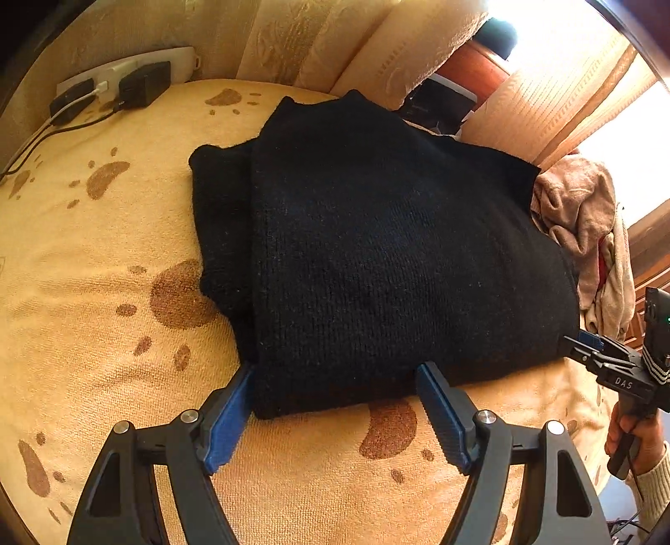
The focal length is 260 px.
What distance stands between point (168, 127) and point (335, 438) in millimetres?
261

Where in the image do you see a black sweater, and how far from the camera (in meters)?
(377, 260), 0.119 meters

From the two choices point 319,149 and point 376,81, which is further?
point 376,81

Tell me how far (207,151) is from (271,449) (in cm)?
19.1

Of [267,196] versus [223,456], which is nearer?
[223,456]

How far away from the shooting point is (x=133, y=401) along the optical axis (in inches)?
3.47

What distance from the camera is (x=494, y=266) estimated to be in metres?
0.16

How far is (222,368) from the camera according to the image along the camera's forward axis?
0.11 metres

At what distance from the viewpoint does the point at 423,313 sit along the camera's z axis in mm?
119

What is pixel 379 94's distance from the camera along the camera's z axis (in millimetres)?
255

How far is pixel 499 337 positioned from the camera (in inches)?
5.29

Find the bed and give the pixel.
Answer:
(92, 260)

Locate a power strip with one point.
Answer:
(183, 63)

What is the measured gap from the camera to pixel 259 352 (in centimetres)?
9.3

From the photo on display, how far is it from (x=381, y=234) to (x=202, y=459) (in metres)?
0.12

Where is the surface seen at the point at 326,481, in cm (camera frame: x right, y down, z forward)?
(-0.6, 9.6, 10.5)

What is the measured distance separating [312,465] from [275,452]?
0.065 feet

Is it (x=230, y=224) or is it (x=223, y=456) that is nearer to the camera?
(x=223, y=456)

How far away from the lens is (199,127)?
0.527ft

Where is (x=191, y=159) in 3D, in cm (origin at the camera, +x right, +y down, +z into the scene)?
(-10.3, -9.4, 14.3)
